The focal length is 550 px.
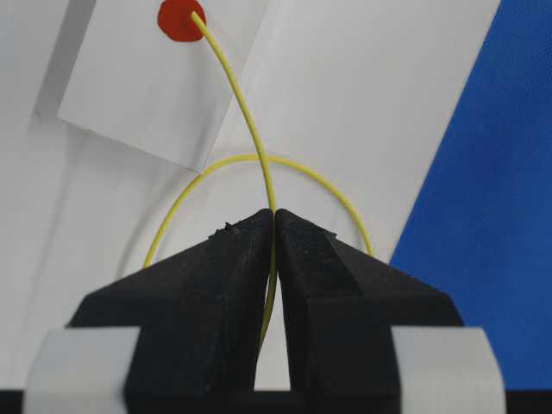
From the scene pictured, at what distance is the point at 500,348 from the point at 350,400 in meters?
0.226

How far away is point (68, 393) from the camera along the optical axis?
2.49 inches

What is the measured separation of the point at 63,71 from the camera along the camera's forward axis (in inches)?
7.95

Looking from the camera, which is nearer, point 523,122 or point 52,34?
point 52,34

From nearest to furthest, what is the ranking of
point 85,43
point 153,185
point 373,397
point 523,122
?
point 373,397
point 85,43
point 153,185
point 523,122

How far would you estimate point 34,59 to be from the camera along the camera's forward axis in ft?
0.656

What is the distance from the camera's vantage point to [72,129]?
206mm

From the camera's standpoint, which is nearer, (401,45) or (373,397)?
(373,397)

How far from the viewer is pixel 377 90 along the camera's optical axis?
219mm

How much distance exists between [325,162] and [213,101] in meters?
0.055

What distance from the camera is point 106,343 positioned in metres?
0.069

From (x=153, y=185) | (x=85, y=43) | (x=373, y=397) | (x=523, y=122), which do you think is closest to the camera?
(x=373, y=397)

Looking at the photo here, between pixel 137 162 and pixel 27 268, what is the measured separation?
60mm

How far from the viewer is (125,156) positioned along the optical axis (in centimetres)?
21.0

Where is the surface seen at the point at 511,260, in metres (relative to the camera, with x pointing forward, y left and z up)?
(0.250, -0.113, -0.026)

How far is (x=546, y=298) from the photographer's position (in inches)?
10.08

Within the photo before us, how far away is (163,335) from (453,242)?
20.1 centimetres

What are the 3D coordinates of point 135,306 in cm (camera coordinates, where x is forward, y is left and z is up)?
(7.5, 1.8, -1.4)

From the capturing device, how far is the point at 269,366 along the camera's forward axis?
0.236m

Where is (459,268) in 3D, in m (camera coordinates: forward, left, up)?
(0.249, -0.088, -0.030)

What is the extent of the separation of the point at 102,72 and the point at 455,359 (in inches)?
6.27

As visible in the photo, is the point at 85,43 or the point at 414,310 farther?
the point at 85,43

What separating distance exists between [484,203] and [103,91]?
0.167 meters
